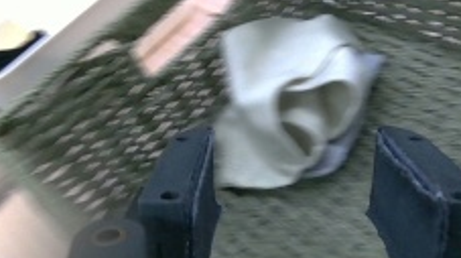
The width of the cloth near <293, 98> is 7.9 centimetres.
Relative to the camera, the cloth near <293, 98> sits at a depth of 25.2 centimetres.
